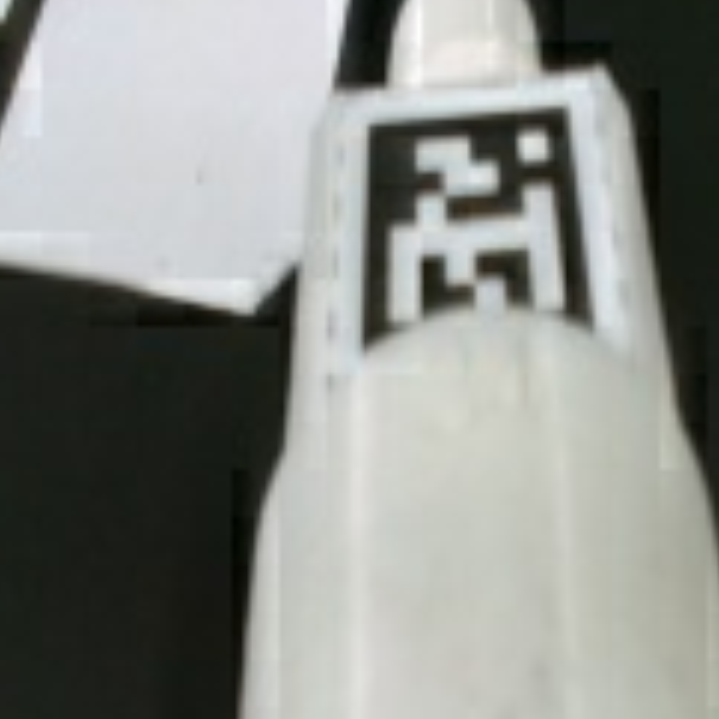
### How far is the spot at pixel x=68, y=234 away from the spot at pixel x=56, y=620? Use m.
about 0.036 metres

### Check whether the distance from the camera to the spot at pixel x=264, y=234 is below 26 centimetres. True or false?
true

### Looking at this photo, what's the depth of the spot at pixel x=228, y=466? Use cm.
about 12.0 centimetres

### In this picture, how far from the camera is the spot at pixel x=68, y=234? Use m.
about 0.137 metres

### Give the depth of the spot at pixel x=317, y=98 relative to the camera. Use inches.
about 5.6 inches

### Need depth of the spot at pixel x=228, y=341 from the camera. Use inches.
about 5.0 inches

